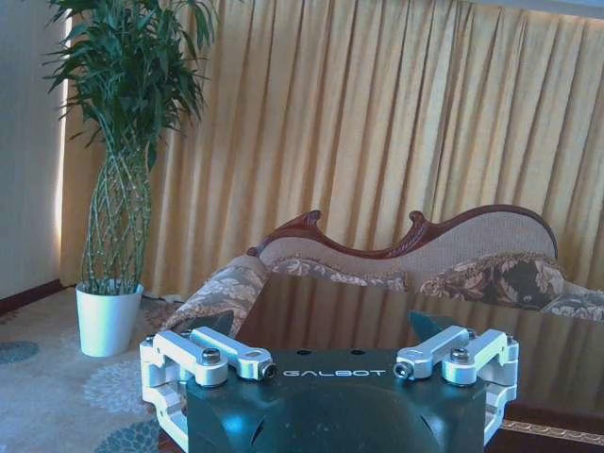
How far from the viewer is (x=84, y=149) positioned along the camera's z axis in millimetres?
2539

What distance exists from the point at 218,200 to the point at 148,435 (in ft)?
5.075

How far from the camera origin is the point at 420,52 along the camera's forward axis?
2.429 m

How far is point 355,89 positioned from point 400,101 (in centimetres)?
31.3

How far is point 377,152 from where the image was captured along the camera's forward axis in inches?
99.15

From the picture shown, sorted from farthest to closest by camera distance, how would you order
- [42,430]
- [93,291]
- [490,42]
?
[490,42], [93,291], [42,430]

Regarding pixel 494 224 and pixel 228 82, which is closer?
pixel 494 224

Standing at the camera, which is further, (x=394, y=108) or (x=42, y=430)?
(x=394, y=108)

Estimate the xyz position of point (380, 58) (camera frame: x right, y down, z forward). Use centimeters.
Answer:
(51.4, -115.1, 245.9)

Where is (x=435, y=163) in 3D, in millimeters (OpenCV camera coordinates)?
(893, -456, 2506)

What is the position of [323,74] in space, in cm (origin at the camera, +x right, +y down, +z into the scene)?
(13.2, -105.3, 248.3)

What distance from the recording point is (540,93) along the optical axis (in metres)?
2.484

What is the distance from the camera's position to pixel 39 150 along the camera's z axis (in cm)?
234.5

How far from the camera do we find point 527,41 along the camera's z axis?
2.453 metres

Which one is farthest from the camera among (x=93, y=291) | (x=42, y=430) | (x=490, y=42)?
(x=490, y=42)

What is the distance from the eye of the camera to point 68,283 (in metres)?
2.721

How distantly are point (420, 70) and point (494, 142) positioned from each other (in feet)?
2.328

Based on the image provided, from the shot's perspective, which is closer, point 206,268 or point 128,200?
point 128,200

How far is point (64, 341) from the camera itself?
6.654 ft

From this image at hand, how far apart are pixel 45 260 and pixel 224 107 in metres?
1.629

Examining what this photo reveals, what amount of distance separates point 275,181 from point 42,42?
1645 millimetres

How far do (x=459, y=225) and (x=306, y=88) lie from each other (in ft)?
4.360

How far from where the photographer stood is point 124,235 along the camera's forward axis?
6.474ft
